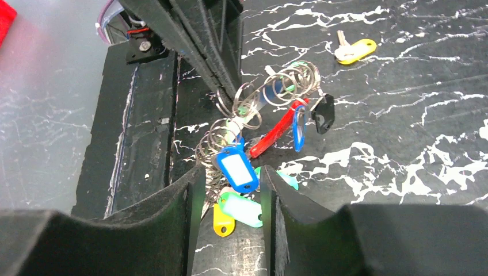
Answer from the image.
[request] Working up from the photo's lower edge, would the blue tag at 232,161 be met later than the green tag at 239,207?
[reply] yes
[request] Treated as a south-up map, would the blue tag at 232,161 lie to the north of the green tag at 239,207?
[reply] no
